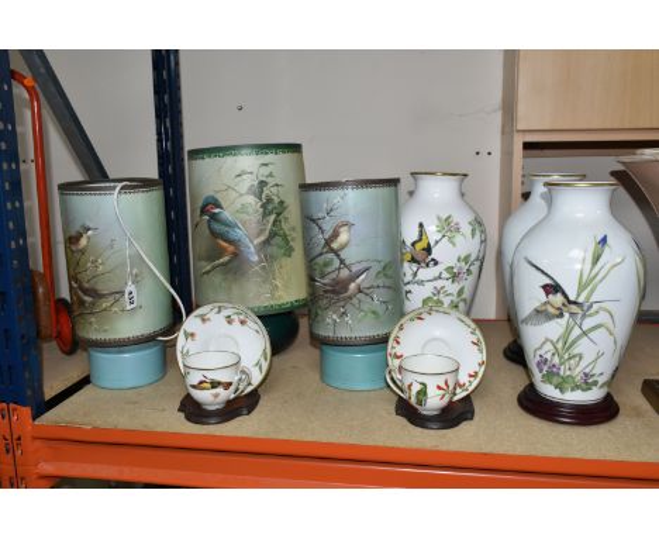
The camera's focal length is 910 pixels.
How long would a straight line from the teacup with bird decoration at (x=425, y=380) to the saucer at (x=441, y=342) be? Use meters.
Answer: 0.12 m
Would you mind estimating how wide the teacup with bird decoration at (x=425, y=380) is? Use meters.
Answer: 0.09 m
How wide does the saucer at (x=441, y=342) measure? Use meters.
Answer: 0.14 m
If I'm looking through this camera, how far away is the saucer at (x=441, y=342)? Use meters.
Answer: 1.33 m
